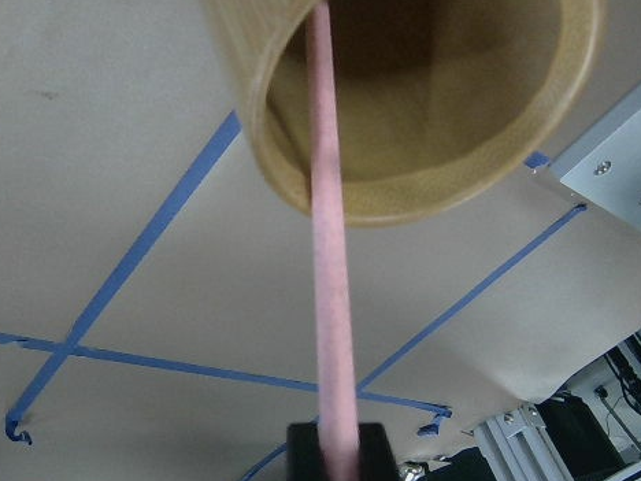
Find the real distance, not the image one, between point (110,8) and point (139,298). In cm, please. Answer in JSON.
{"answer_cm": 17.9}
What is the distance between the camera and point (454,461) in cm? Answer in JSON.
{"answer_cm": 74.0}
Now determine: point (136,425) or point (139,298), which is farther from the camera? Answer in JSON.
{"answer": "point (136,425)"}
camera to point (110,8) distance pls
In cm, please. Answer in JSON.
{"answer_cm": 23.4}
